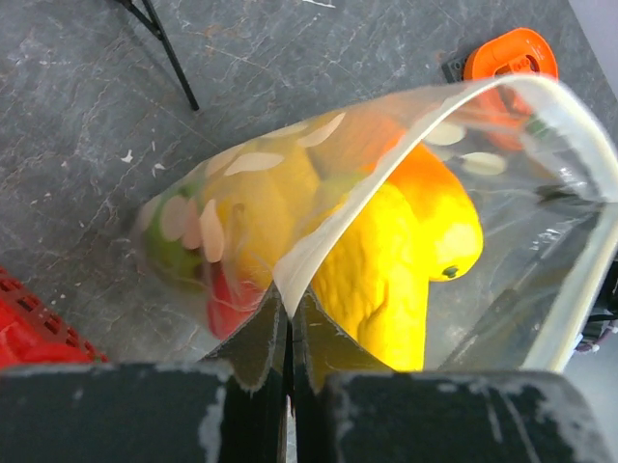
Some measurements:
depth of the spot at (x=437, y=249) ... 18.4 cm
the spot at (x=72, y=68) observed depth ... 31.7 cm
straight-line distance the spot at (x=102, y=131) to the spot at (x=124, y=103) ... 2.9 cm
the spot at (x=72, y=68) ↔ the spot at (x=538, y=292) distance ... 35.4 cm
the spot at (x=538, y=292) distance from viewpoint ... 21.1 cm
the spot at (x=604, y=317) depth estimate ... 46.0 cm
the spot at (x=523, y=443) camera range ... 3.1 cm
